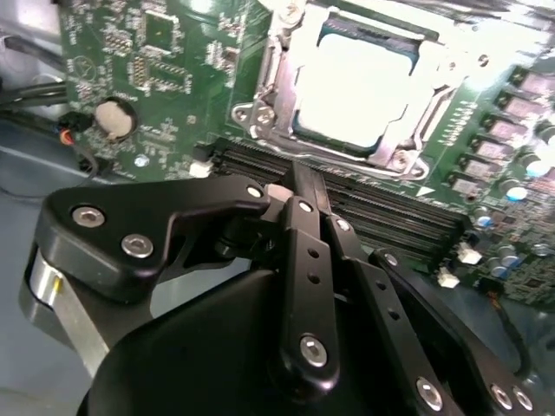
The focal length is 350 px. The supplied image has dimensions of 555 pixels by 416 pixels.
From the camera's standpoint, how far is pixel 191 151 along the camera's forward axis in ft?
0.630

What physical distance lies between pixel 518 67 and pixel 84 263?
6.69 inches

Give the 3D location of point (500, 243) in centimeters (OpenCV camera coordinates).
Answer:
(12.5, 2.1, 18.9)

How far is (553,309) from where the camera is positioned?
0.676ft

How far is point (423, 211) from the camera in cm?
18.5

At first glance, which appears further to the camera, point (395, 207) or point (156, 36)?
point (395, 207)

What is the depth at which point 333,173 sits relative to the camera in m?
0.182

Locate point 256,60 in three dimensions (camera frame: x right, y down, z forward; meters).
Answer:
(-0.009, -0.067, 0.158)

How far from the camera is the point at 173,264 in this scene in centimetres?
9.3

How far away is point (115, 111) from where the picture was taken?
0.589ft

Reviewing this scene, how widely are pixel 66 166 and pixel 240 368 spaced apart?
196 mm

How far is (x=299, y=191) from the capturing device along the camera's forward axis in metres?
0.132

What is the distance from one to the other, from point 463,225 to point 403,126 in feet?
0.213

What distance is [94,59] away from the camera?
0.172 metres

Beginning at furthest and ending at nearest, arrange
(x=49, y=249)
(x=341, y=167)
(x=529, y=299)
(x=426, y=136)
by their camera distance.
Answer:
(x=529, y=299), (x=341, y=167), (x=426, y=136), (x=49, y=249)

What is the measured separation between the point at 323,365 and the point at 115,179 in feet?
0.618

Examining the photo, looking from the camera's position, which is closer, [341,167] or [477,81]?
[477,81]
